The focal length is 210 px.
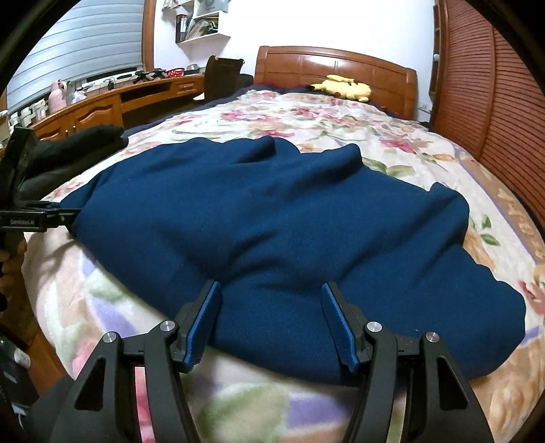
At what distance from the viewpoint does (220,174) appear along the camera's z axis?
17.4cm

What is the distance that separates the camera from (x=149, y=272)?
11.3cm

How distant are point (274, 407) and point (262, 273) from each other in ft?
0.24

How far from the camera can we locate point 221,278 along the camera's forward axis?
11.9cm

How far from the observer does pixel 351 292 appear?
113 mm

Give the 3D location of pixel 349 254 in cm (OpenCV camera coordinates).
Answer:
(4.9, 1.7, 12.6)

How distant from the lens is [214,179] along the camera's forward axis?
0.554 ft

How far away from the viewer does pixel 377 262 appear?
12.5 cm

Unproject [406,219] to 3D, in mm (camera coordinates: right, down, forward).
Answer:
(106, -5, 143)

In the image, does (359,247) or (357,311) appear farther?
(359,247)

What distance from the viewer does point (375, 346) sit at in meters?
0.06

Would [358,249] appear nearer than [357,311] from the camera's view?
No

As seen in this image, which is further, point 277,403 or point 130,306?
point 130,306

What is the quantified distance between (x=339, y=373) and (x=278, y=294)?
0.176ft

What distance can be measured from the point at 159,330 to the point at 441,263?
0.578 feet

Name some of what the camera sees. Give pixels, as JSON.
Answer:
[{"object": "desk", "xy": [102, 106]}, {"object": "wooden headboard", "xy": [334, 68]}, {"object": "black garment", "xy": [78, 143]}, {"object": "yellow plush toy", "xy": [344, 87]}]

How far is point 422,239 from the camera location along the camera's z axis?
13.4 cm

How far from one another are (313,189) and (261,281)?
0.09 m
